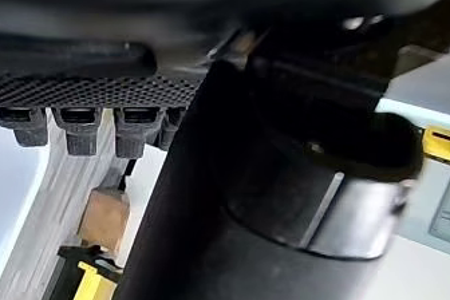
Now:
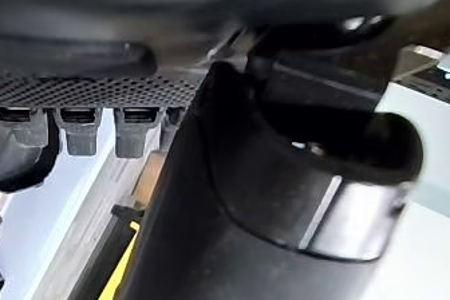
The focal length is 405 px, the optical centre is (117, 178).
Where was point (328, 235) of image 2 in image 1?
on the gripper
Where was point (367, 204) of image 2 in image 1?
on the gripper
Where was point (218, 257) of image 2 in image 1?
on the gripper
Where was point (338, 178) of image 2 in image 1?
on the gripper
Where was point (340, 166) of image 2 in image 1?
on the gripper
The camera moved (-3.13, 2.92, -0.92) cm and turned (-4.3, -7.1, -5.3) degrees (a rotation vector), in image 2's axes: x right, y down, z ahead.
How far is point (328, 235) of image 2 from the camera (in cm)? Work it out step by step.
In image 1: it moves with the camera, so can't triangulate
Depth ≈ 5.3 cm
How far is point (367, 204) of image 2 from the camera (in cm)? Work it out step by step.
In image 1: it moves with the camera, so can't triangulate
Depth ≈ 5.0 cm
